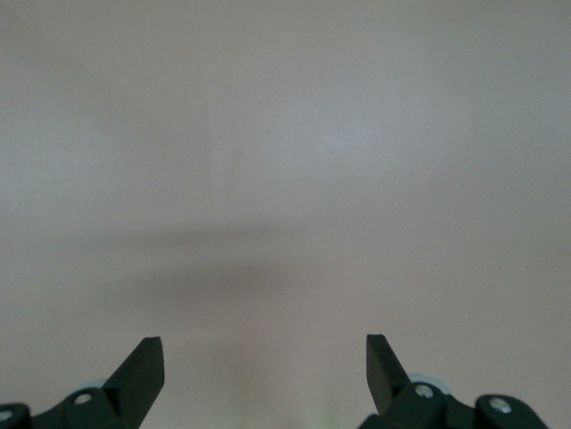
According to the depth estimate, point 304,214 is 25 inches from the camera.
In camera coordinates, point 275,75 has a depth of 24 inches.
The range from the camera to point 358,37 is 24 inches.
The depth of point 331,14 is 23 inches.
